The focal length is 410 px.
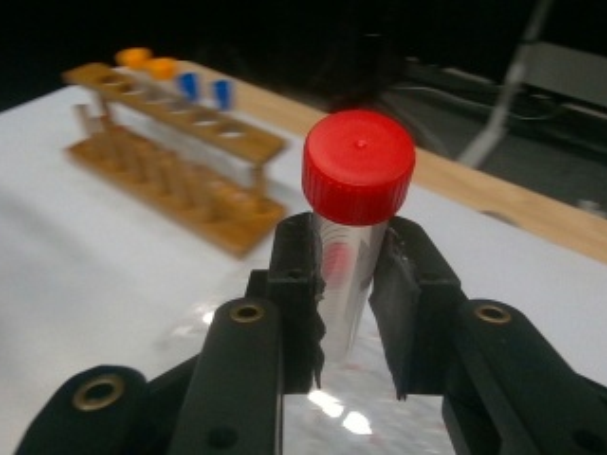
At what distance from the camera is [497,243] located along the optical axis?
37.3 centimetres

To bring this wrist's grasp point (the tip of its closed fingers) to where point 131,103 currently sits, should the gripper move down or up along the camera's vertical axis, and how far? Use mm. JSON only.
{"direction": "up", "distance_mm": 116}

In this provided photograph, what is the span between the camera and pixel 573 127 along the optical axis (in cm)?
176.0

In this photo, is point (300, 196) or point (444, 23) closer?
point (300, 196)

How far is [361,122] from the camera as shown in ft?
0.21

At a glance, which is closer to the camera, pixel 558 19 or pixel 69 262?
pixel 69 262

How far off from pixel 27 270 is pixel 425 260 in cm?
35.0

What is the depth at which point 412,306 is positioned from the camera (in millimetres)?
76

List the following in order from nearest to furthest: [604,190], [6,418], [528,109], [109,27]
[6,418]
[109,27]
[604,190]
[528,109]

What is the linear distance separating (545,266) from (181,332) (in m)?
0.31

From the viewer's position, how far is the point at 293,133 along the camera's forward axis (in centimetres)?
52.5

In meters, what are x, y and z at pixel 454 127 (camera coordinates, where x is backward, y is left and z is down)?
(-1.723, -0.633, -0.418)

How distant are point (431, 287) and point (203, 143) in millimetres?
289

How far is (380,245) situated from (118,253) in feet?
1.02

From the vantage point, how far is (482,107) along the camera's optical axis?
186.8 cm

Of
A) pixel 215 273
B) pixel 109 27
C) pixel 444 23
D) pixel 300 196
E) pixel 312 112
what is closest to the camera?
pixel 215 273

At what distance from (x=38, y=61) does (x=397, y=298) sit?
3.731ft

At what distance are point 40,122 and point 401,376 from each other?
0.55 meters

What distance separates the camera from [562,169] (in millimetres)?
1541

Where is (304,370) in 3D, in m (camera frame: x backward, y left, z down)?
(-0.080, 0.000, 0.028)

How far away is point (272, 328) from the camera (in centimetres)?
6.7

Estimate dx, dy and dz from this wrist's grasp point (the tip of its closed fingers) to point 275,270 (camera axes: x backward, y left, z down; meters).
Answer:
(0.034, 0.014, 0.002)

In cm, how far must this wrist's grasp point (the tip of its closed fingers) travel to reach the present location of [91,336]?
24.8

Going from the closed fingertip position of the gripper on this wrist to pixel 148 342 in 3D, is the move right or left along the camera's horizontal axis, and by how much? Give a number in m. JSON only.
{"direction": "left", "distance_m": 0.117}

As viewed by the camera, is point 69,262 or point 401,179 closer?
point 401,179

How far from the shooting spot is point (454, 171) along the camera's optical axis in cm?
48.2

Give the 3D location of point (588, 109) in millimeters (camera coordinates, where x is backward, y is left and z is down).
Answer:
(-1831, -1282, -532)
